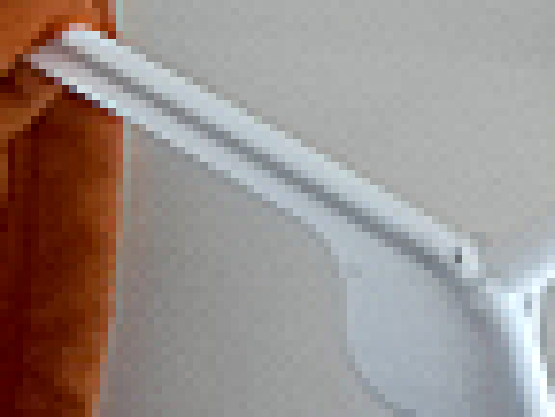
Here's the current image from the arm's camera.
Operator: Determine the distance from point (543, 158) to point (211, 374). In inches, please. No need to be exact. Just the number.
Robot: 4
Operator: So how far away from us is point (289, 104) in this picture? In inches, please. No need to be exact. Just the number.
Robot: 8
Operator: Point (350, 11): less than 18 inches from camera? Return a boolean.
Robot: true
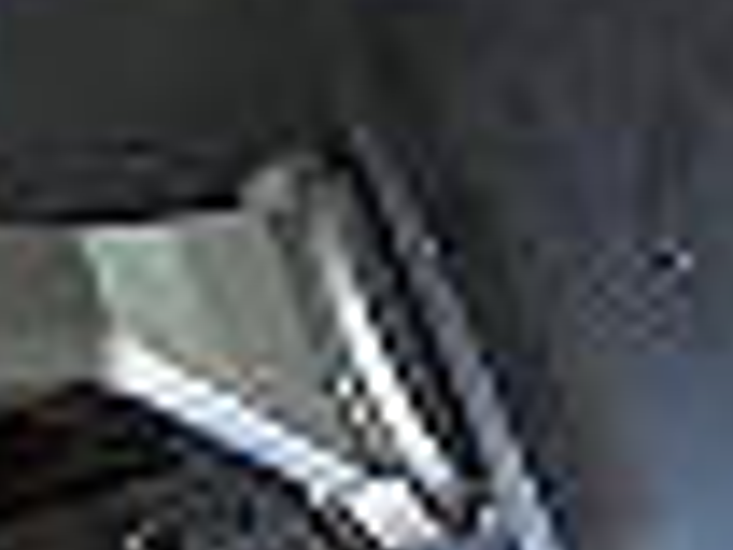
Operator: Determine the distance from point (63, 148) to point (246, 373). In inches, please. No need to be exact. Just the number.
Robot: 9
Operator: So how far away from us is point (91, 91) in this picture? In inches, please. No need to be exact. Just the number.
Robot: 19
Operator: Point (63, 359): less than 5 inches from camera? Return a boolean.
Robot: false
